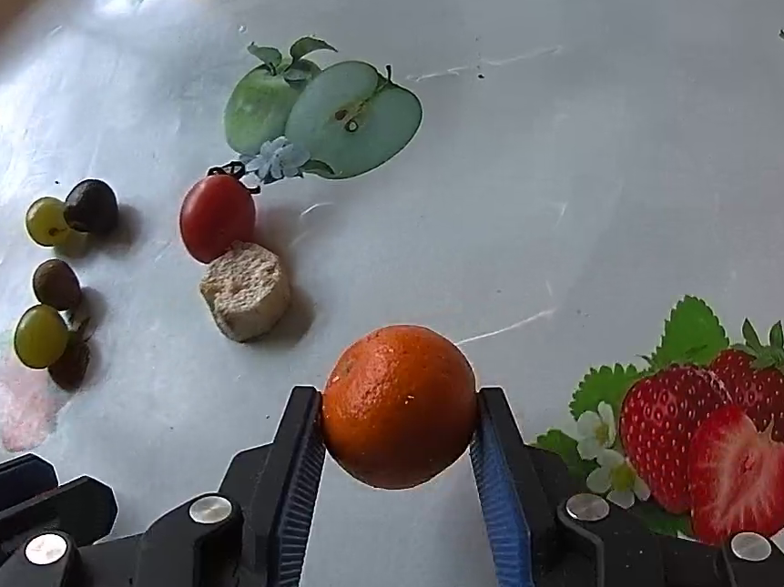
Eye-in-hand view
* **range the glossy tablecloth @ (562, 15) to the orange @ (400, 407):** 20 cm
* **width (the orange):** 3 cm
